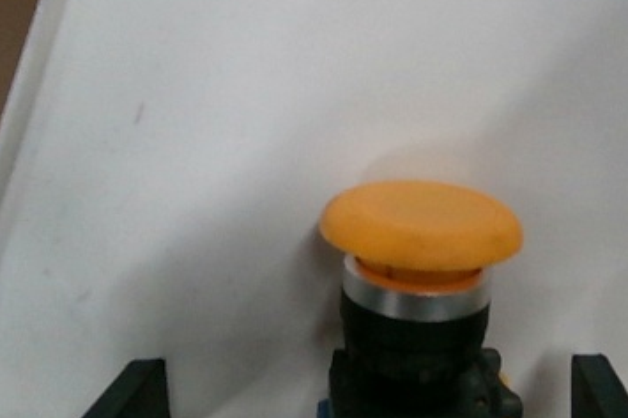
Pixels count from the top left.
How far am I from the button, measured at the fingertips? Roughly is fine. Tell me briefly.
About 6 centimeters straight-line.
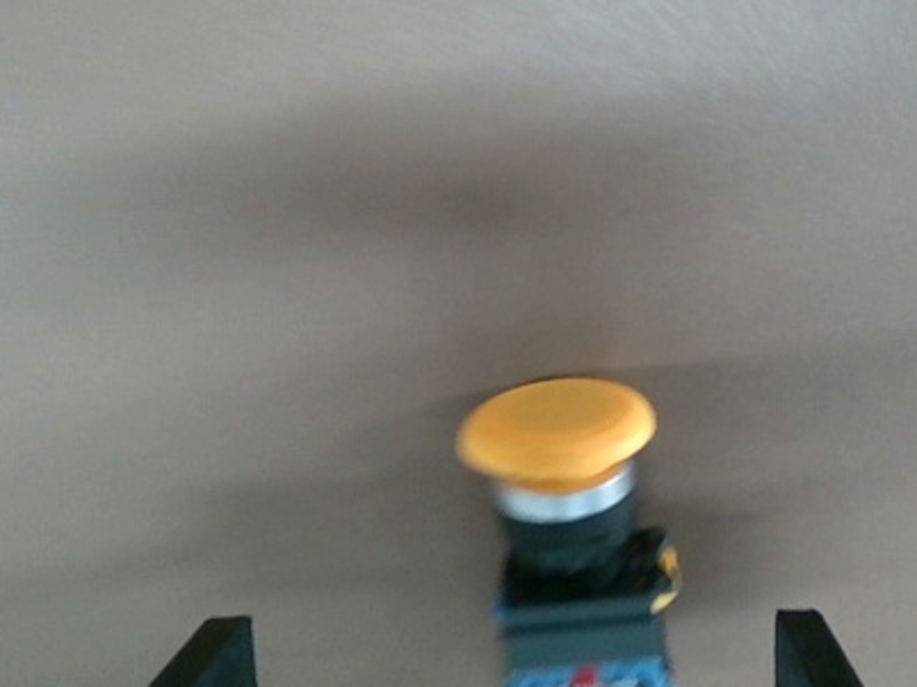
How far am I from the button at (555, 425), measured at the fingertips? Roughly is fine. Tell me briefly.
About 4 centimeters straight-line.
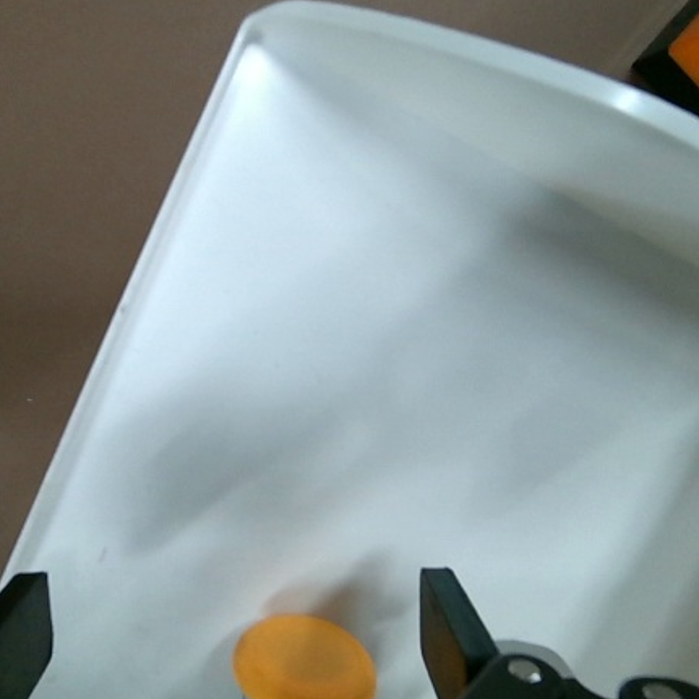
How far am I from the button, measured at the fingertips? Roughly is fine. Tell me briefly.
About 3 centimeters straight-line.
